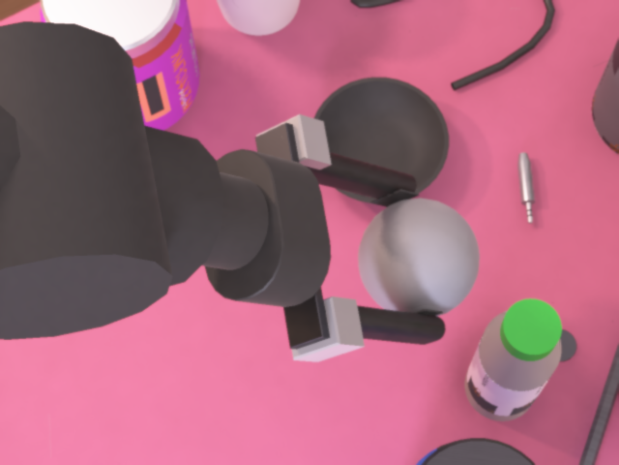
How much jaw opening does the ball require (centimeters)? Approx. 6.5 cm.
How far does the camera sit from the bowl (centimeters)? Approx. 84.1 cm.
Which one is closer up, the ball or the plug? The ball.
